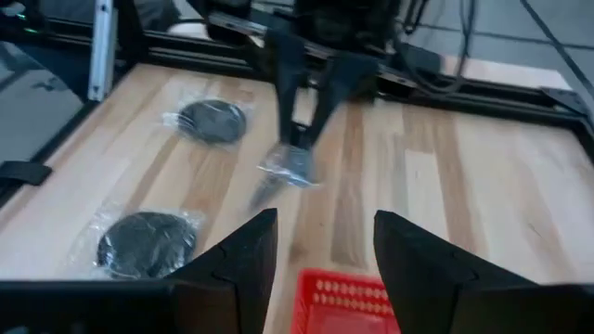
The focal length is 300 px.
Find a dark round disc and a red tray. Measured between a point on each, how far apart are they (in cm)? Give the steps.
Dark round disc: pixel (147, 244), depth ≈ 30.5 cm
Red tray: pixel (343, 306), depth ≈ 27.5 cm
Gap across the image ≈ 20.3 cm
Depth gap = 30.5 − 27.5 = 3.0 cm
Distance = √(gap across the image² + depth gap²) = √(20.3² + 3.0²) = 20.5 cm
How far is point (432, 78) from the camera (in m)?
0.227
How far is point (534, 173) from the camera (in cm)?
40.8
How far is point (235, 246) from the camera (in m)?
0.074
